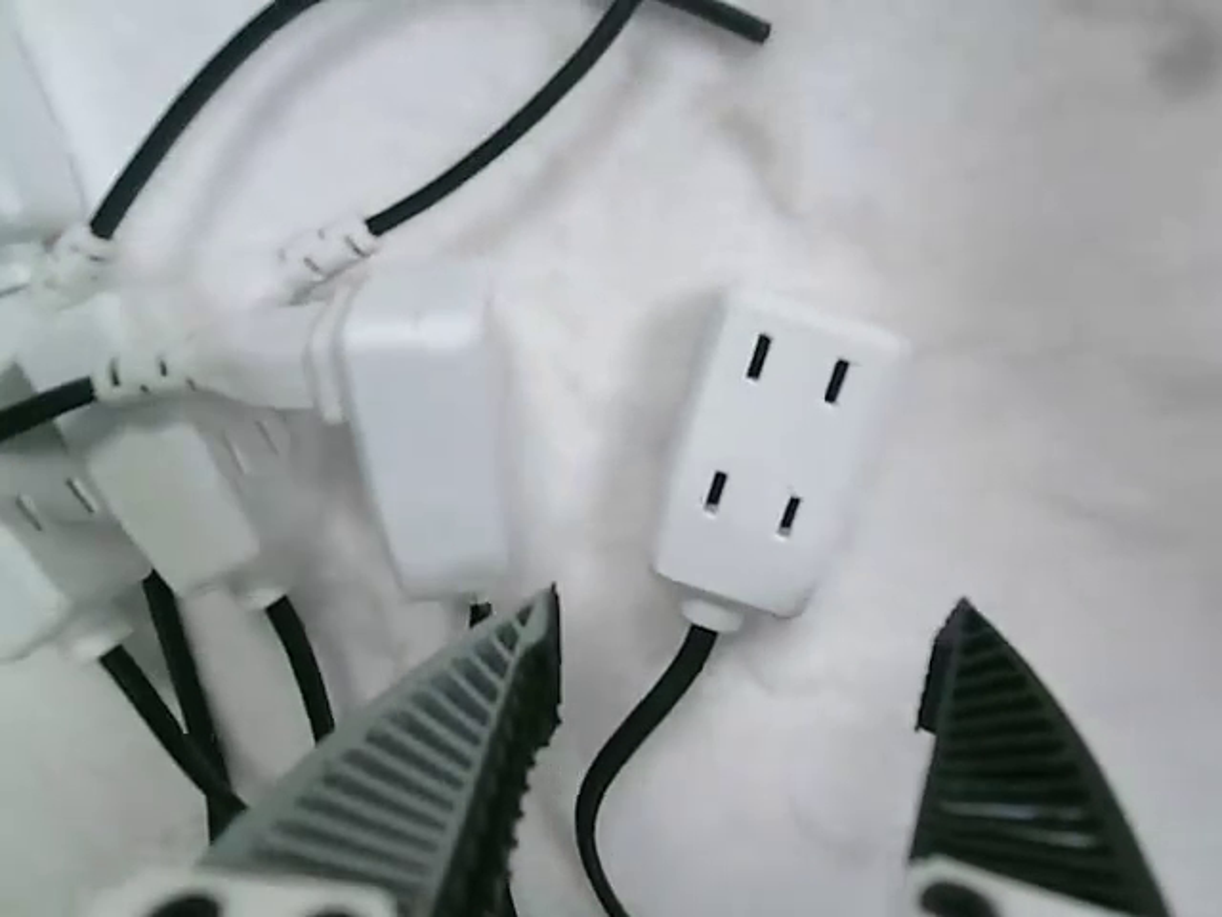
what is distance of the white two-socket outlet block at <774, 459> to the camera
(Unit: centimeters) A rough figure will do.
The depth is 14 centimeters.
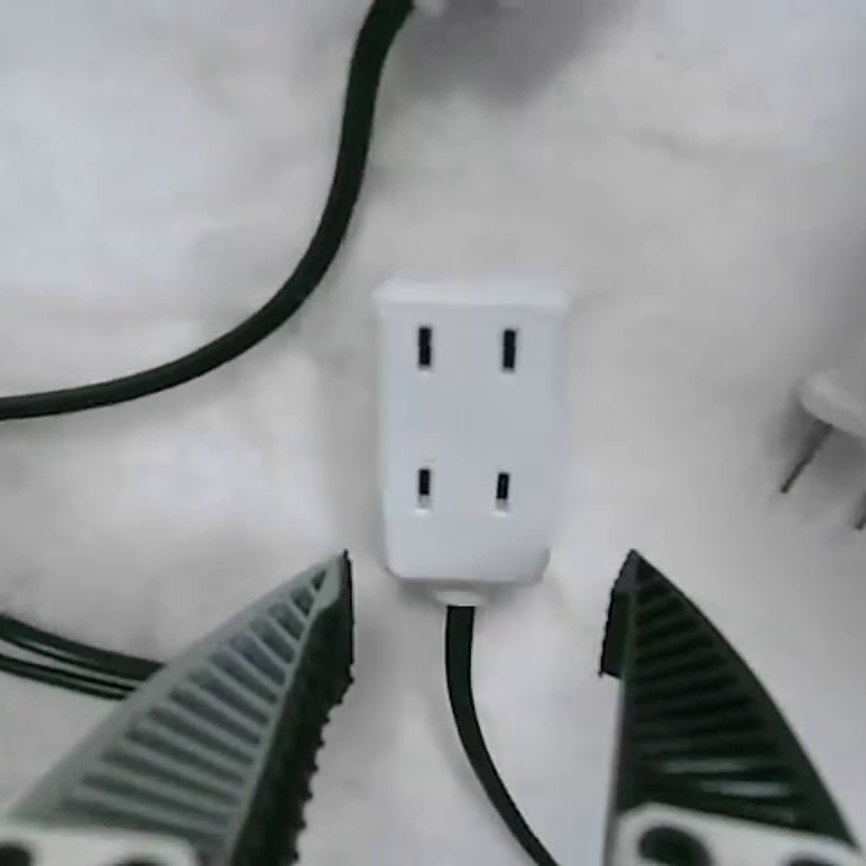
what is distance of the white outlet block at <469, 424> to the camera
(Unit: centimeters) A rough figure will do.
The depth is 12 centimeters.
